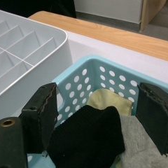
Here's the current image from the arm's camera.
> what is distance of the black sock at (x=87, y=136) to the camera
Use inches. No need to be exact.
approximately 6 inches
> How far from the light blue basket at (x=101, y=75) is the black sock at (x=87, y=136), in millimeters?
approximately 85 millimeters
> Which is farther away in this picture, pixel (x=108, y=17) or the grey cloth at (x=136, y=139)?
pixel (x=108, y=17)
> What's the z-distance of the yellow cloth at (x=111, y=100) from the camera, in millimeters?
approximately 206 millimeters
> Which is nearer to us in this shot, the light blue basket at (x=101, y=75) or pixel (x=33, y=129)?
pixel (x=33, y=129)
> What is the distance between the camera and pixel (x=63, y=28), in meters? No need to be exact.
approximately 0.47 meters
